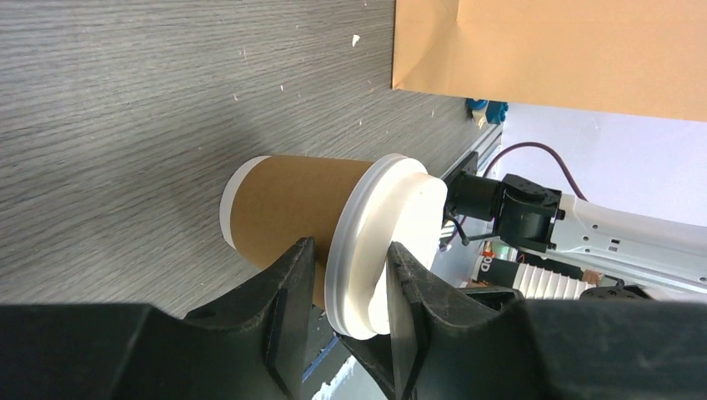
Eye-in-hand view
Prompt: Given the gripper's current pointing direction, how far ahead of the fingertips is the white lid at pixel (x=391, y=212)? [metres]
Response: 0.008 m

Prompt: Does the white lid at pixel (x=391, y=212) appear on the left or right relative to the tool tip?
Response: right

